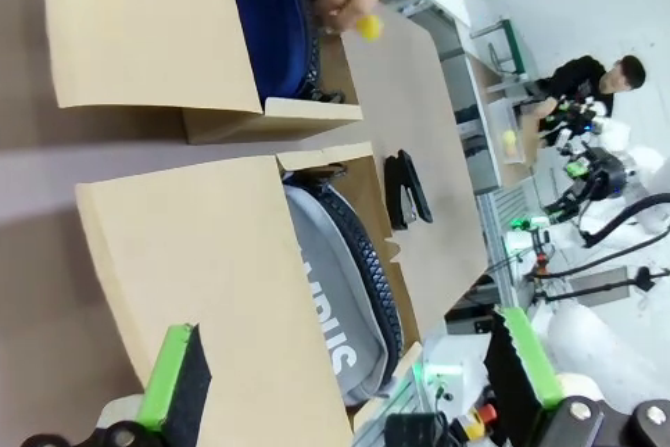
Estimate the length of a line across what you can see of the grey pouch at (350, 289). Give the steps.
Physical size: about 19.6 cm
Edges: (319, 180), (380, 391)
Size in the image = sqrt((380 - 319)^2 + (391 - 180)^2) = 220 px
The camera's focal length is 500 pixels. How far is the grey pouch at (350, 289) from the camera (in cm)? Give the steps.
Depth = focal length * physical size / size in the image = 500 * 19.6 / 220 = 44.5 cm
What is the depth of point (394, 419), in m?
0.89
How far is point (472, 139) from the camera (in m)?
2.29
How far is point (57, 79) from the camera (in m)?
0.22
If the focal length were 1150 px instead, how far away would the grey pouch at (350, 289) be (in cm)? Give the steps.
Depth = focal length * physical size / size in the image = 1150 * 19.6 / 220 = 102.5 cm
